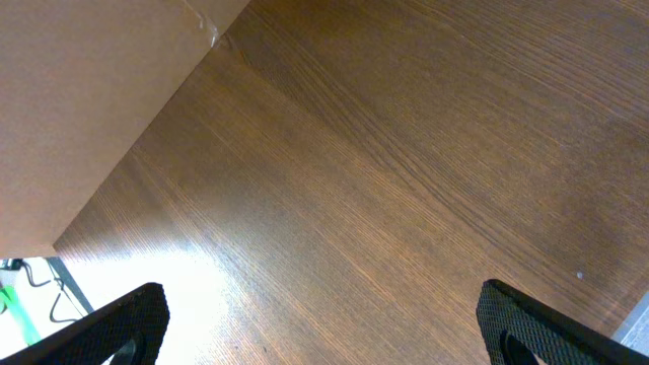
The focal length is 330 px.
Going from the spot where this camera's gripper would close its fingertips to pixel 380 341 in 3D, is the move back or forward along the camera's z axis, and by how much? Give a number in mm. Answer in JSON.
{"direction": "forward", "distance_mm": 236}

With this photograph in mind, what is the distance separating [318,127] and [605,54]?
0.999 feet

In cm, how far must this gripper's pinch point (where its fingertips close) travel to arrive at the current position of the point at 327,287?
27.3

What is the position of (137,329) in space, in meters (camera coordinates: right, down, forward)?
(-0.046, 0.036, 0.080)

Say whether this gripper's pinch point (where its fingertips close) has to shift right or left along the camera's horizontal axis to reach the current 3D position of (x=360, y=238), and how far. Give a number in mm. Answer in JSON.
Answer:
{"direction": "right", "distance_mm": 39}

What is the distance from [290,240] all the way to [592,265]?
0.966 feet

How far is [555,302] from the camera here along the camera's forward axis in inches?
11.67

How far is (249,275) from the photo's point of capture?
1.262ft

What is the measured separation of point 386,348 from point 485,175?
0.201 meters

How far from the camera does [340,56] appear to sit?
16.17 inches

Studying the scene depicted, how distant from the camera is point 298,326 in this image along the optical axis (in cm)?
35.7

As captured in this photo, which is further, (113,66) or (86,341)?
(113,66)

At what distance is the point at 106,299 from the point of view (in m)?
0.437

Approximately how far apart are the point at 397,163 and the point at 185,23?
0.318 m

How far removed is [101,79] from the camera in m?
0.379

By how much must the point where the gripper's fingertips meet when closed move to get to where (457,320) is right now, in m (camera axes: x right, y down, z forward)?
(0.128, 0.099, 0.220)

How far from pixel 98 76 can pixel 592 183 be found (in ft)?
1.745

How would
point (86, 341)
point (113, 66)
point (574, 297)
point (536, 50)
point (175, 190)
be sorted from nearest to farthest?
1. point (86, 341)
2. point (574, 297)
3. point (536, 50)
4. point (113, 66)
5. point (175, 190)

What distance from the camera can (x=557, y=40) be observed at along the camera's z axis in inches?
13.50

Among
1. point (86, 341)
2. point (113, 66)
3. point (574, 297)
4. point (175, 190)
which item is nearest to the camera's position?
point (86, 341)

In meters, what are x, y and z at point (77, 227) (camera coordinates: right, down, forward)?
(-0.362, 0.064, 0.475)

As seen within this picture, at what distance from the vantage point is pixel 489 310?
90 millimetres

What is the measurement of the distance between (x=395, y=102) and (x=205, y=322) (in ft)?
1.120

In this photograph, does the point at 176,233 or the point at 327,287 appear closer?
the point at 327,287

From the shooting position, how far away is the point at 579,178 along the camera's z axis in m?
0.311

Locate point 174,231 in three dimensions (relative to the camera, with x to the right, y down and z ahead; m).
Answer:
(-0.195, 0.062, 0.426)

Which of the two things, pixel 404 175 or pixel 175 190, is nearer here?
pixel 404 175
